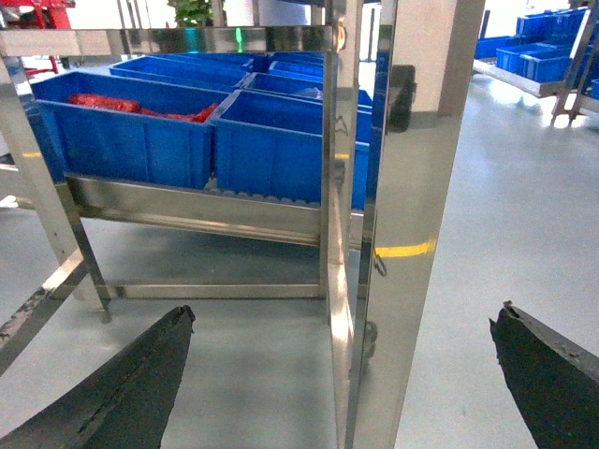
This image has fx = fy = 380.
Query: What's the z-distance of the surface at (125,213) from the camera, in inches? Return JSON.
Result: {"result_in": 35.3}
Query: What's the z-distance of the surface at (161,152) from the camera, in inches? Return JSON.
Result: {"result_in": 33.9}
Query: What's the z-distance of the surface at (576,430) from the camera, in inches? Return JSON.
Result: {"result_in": 2.8}
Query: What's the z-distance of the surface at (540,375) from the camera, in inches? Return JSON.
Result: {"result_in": 3.2}
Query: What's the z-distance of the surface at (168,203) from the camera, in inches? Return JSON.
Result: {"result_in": 34.5}
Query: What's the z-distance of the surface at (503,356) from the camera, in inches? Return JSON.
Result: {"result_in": 3.7}
